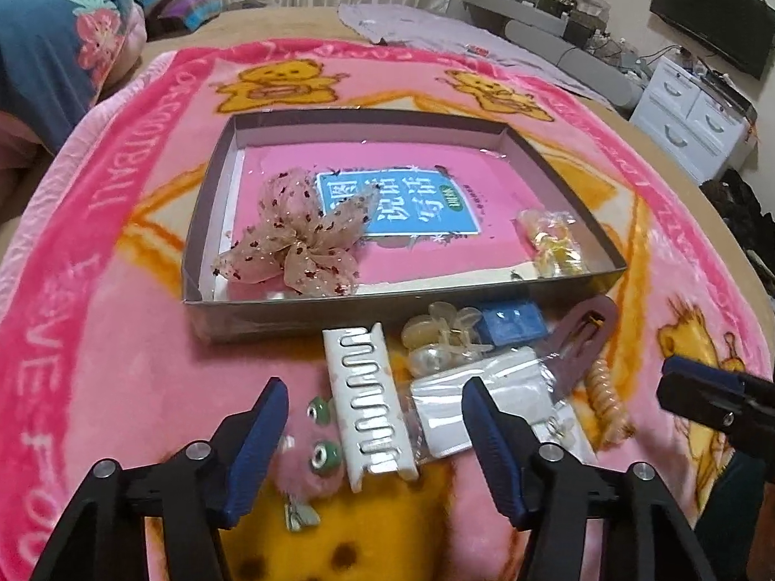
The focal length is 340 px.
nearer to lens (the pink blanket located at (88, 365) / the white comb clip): The white comb clip.
